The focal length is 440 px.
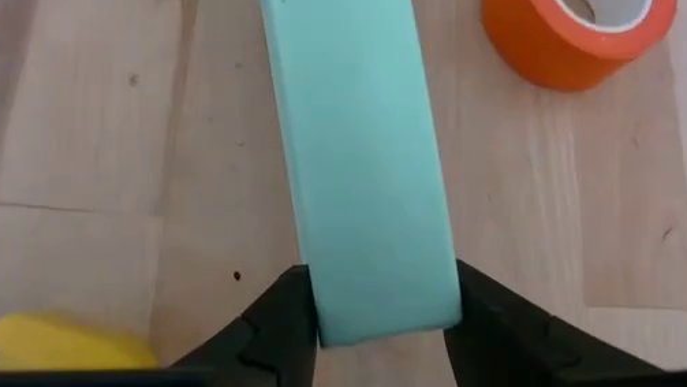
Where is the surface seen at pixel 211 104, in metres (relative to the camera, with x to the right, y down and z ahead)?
(-0.042, -0.028, 0.140)

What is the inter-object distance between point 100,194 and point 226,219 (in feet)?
0.120

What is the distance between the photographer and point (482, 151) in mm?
156

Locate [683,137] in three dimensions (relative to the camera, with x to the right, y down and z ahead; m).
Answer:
(0.135, -0.022, 0.176)

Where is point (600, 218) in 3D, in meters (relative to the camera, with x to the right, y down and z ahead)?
(0.092, 0.009, 0.159)

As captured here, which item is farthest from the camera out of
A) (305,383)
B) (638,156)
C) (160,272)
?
(638,156)

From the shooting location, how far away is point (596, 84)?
0.168 meters

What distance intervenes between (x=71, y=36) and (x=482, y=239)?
0.147 meters

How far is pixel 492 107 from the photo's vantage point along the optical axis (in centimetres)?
16.1

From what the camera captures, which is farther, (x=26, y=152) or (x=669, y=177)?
(x=669, y=177)

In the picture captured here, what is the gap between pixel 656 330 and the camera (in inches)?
6.04

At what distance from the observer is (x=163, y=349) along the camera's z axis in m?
0.120

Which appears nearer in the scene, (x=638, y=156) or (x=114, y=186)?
(x=114, y=186)

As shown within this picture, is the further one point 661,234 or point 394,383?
point 661,234

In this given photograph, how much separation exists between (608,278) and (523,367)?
111 mm

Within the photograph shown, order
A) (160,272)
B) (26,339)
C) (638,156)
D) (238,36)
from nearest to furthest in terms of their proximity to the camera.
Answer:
(26,339)
(160,272)
(238,36)
(638,156)

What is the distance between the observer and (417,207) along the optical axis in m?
0.085

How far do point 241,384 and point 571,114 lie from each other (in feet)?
0.537

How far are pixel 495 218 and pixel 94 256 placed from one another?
12.5 centimetres

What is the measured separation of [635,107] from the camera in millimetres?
175

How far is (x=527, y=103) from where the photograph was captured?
165 millimetres

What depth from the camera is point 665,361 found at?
0.151 metres

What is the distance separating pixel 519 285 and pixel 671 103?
0.104 metres
